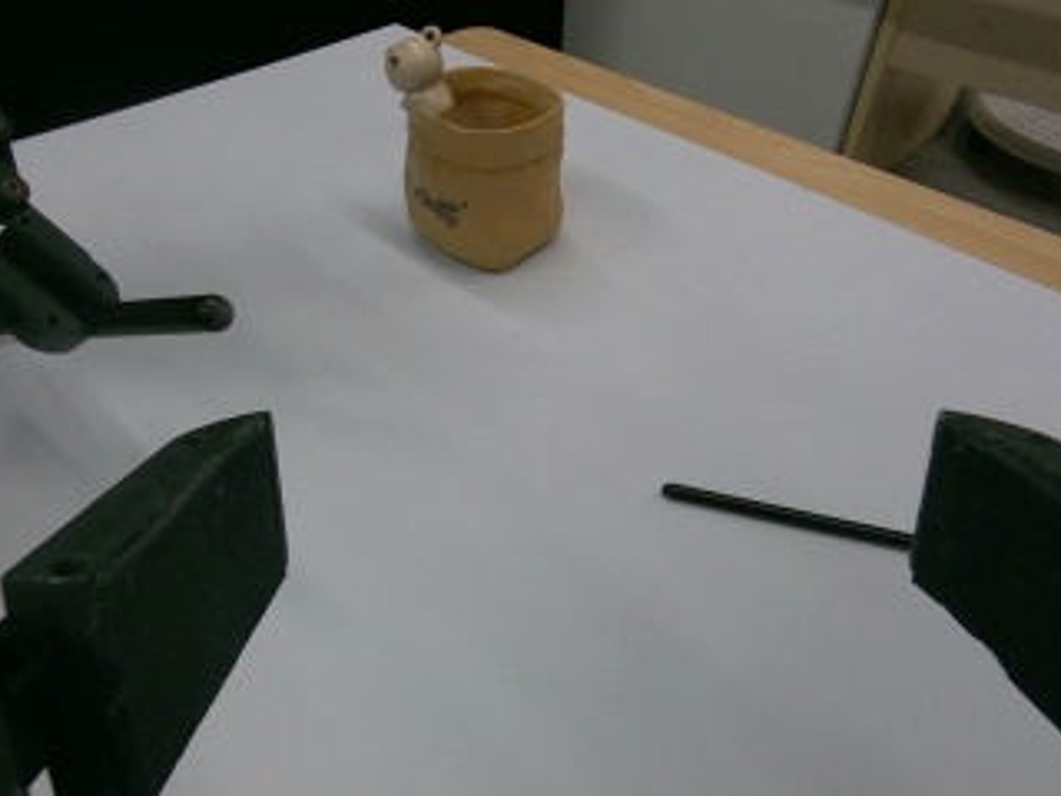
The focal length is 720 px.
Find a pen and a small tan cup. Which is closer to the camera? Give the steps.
Pen: pixel (681, 492), depth ~ 27.2 cm
Small tan cup: pixel (489, 150), depth ~ 32.6 cm
Comparison: 27.2 < 32.6
Closer: pen
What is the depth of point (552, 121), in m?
0.333
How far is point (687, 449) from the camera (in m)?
0.291
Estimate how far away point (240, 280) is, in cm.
37.0
